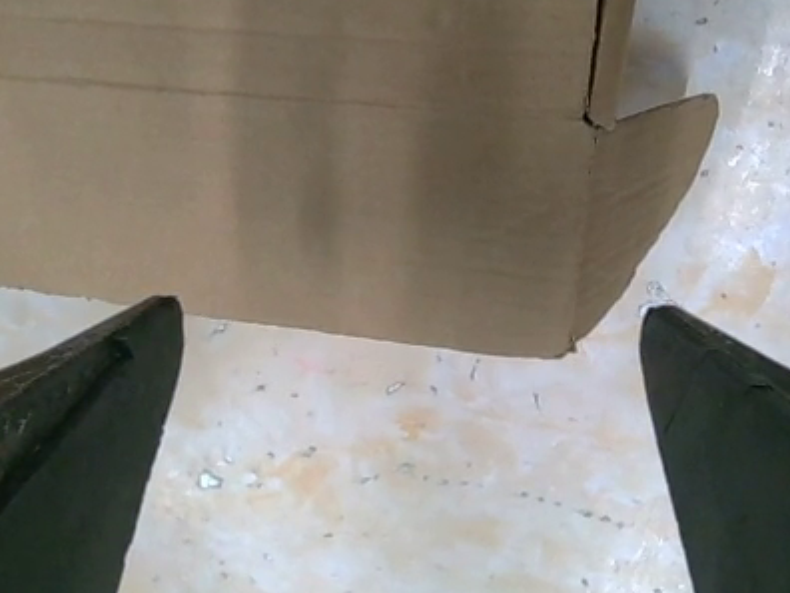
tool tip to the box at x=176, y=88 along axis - 4.2 cm
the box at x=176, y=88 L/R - left
